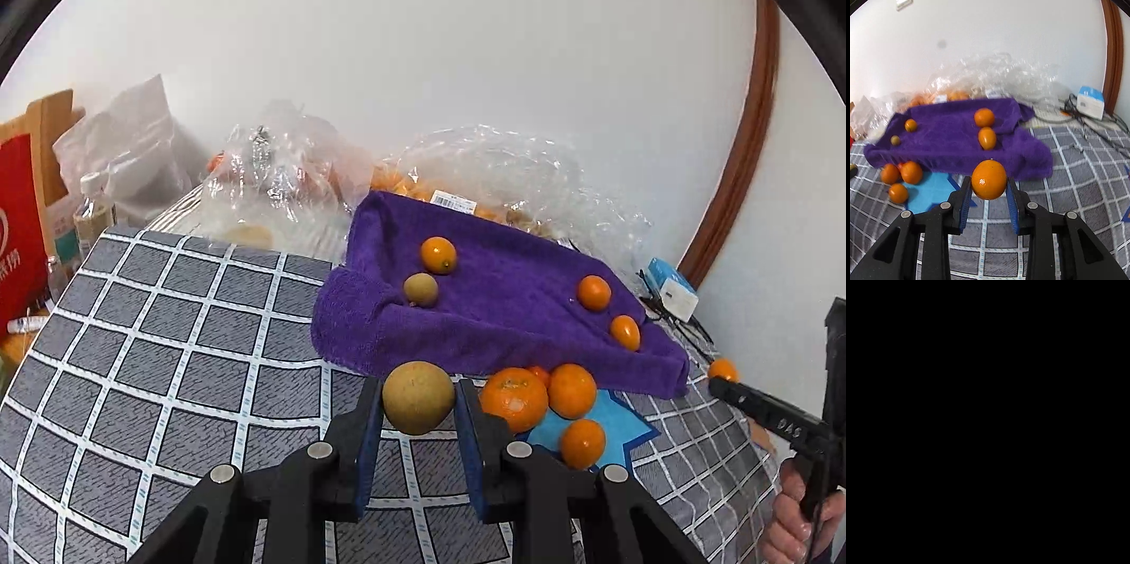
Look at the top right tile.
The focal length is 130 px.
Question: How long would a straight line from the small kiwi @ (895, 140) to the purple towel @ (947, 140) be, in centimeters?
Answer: Approximately 13.9 centimeters.

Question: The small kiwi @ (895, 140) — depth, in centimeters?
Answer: Maybe 26.0 centimeters.

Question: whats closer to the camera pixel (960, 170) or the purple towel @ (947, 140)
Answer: Pixel (960, 170) is closest.

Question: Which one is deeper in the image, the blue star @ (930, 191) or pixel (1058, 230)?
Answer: The blue star @ (930, 191), it's more distant.

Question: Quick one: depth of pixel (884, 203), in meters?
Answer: Somewhere near 0.154 meters.

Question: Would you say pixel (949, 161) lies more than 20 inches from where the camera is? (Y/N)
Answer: N.

